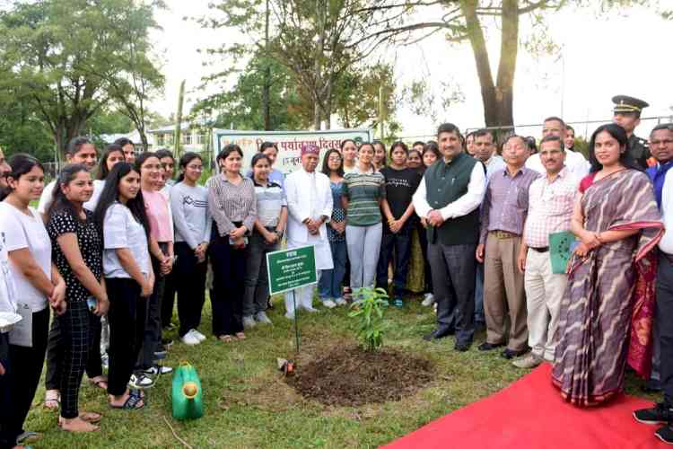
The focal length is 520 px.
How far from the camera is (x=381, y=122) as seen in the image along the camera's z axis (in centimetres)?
1403

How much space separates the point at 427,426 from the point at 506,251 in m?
1.79

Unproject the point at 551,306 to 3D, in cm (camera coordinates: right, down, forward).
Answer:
(171, 65, 413)

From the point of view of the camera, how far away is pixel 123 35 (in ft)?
70.0

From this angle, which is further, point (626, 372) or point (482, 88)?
point (482, 88)

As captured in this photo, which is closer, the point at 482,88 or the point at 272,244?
the point at 272,244

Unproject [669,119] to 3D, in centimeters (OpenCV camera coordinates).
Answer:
(527, -165, 820)

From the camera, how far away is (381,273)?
649 centimetres

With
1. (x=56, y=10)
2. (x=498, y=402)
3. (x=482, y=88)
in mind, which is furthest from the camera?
(x=56, y=10)

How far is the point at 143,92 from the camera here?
22250 millimetres

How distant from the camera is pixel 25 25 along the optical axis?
84.0ft

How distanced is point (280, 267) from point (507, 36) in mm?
7179

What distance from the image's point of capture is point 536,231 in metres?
4.13

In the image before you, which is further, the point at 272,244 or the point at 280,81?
the point at 280,81

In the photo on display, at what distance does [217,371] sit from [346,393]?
1205 millimetres

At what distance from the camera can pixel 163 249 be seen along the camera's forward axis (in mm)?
4465

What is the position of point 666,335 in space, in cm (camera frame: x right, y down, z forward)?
(197, 66, 310)

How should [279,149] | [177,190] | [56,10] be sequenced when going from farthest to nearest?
[56,10] → [279,149] → [177,190]

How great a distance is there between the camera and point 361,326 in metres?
4.55

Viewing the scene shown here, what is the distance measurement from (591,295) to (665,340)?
495 mm

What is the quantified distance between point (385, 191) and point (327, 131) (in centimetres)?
272

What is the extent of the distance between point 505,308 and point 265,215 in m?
2.62

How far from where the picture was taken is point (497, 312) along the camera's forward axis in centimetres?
473
